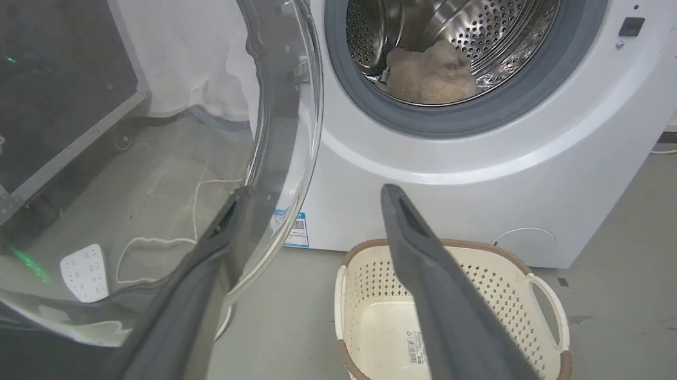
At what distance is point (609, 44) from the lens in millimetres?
388

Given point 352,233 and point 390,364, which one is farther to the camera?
point 352,233

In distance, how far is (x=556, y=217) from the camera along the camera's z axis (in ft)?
1.84

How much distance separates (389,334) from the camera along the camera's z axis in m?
0.59

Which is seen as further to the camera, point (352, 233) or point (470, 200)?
point (352, 233)

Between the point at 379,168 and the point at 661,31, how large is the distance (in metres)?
0.40

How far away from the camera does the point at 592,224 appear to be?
1.847 feet

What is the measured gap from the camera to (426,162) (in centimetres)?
53.6

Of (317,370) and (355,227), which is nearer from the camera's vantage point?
(317,370)

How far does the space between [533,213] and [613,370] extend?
29.3 cm

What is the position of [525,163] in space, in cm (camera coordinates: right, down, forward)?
(29.3, -4.2, 50.2)

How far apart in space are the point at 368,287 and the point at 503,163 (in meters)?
0.32

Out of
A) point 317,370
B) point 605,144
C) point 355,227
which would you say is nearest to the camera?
point 605,144

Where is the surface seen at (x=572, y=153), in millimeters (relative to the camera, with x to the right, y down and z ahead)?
(349, -55, 474)

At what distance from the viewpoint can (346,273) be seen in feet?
1.72

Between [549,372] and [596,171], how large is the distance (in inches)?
11.88

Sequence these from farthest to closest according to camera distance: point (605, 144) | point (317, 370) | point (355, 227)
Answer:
point (355, 227) → point (317, 370) → point (605, 144)

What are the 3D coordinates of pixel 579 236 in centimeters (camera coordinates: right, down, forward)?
(43.8, 8.4, 58.6)

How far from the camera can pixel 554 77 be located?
16.64 inches

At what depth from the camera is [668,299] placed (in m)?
0.62

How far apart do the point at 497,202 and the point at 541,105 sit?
177mm

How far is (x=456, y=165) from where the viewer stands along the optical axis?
20.91 inches

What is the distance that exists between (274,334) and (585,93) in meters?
0.64
